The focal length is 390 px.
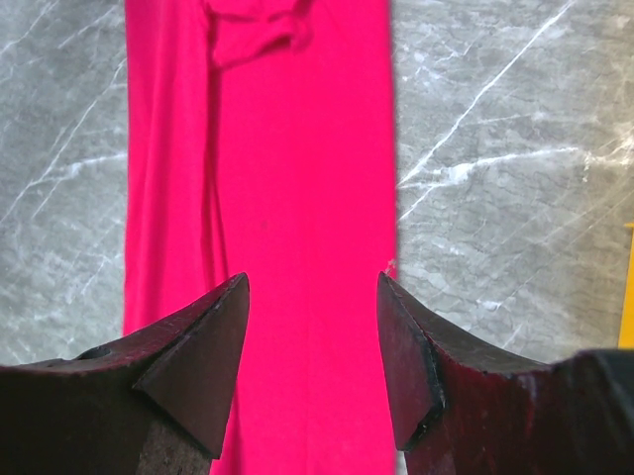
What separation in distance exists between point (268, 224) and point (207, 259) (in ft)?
0.229

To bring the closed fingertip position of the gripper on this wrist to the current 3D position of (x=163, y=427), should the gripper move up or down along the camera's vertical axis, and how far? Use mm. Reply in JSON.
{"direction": "down", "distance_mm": 18}

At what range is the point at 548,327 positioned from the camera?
284 millimetres

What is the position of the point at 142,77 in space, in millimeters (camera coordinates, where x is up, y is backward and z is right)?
(152, -372, -176)

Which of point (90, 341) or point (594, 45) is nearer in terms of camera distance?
point (594, 45)

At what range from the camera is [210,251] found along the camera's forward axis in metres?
0.360

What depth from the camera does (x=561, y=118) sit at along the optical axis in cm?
27.8

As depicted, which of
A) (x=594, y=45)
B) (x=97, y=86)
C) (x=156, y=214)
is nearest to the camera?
(x=594, y=45)

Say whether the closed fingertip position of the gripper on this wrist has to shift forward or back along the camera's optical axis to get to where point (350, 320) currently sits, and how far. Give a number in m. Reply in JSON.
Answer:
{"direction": "forward", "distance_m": 0.170}

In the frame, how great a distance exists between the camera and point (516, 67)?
0.938ft

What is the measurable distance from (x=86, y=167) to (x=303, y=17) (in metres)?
0.266

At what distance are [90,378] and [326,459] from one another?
1.074 ft

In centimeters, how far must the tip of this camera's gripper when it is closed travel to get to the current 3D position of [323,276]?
17.7

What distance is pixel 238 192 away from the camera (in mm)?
348

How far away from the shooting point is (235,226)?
0.350m

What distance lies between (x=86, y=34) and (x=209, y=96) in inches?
6.65

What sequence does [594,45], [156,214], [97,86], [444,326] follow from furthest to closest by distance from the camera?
[97,86] → [156,214] → [594,45] → [444,326]

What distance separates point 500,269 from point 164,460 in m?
0.271

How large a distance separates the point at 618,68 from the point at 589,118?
37mm

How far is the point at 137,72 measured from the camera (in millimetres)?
375

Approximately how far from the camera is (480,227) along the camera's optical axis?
295 mm

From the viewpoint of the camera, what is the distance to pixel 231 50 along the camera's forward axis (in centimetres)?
34.4

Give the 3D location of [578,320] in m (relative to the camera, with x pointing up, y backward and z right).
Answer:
(-0.061, -0.278, 0.183)

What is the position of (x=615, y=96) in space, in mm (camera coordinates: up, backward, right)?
(97, -269, 203)

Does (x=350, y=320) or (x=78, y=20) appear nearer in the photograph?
(x=350, y=320)

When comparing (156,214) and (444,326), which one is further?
(156,214)

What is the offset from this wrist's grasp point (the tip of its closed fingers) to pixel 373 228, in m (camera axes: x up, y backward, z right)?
(0.024, -0.163, 0.045)
